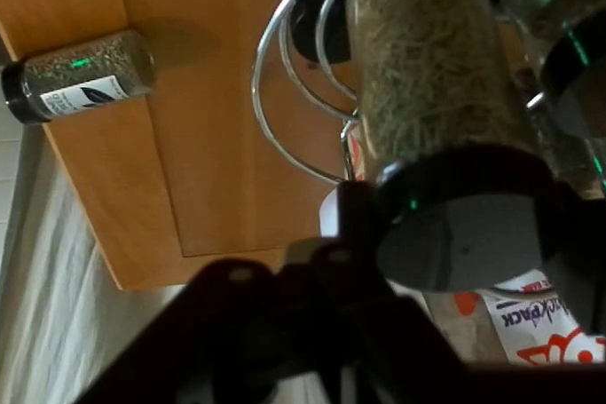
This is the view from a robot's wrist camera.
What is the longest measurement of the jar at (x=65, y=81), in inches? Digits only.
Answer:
3.8
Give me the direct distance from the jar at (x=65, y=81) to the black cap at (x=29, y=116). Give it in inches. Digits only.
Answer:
1.5
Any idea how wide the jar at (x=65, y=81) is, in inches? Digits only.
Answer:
1.7
